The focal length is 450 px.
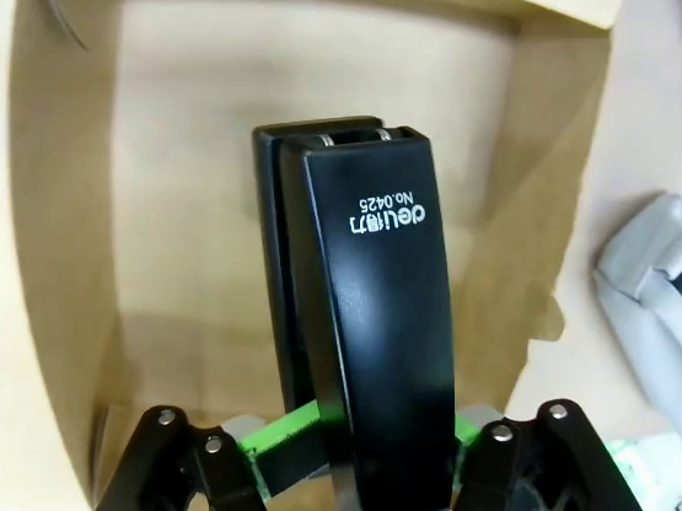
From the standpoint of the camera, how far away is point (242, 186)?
202mm

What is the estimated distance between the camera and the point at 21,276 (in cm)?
12.1

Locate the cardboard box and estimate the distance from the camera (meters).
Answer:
(65, 205), 0.151 meters

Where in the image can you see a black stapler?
(366, 329)

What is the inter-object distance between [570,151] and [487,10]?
0.084m

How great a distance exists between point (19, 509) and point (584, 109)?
0.297 metres

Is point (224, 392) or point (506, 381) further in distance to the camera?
point (224, 392)

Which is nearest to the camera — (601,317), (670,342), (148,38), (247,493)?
(247,493)

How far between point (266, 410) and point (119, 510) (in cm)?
17.9

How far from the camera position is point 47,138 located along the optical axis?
0.130 meters

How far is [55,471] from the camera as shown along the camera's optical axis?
0.147 metres

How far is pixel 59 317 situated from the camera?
0.151m

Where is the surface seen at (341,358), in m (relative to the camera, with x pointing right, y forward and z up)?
(0.000, 0.090, -0.021)

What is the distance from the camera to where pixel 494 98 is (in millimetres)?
197

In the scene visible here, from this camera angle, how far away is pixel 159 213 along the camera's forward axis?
0.202 metres

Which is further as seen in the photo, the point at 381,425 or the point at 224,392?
the point at 224,392

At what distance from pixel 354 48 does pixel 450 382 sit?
0.487 ft

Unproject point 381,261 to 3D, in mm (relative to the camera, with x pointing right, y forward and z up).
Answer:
(8, 89, -1)

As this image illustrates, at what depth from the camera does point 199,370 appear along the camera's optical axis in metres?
0.236
